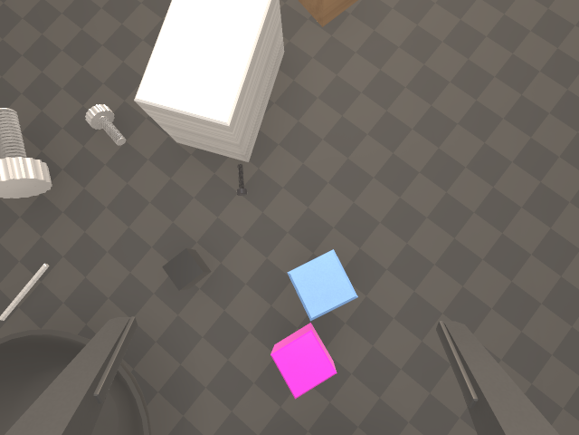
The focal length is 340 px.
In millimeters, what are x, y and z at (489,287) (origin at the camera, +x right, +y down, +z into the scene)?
(140, 49, 241)

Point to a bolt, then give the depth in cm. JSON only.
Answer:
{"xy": [241, 188], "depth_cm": 25.1}

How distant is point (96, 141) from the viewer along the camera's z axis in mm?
270

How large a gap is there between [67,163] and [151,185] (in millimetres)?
71

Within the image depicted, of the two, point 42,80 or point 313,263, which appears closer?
point 313,263

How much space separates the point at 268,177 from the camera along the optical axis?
0.259 metres

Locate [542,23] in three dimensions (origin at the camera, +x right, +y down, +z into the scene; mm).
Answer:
(197, -151, 267)

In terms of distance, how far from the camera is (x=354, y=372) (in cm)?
23.7

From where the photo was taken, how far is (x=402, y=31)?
0.271m

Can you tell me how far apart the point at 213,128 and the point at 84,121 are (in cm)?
13.8

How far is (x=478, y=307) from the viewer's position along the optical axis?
0.239 m

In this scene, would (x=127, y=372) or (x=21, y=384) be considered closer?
(x=127, y=372)

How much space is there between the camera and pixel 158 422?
23.8cm

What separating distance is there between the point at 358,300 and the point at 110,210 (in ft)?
0.645

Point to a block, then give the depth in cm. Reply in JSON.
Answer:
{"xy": [322, 285], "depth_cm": 21.4}

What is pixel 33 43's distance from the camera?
0.936 feet

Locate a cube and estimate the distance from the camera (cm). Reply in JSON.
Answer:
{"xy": [303, 361], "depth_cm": 21.1}

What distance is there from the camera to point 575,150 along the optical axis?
0.825ft

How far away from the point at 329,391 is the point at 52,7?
0.377m
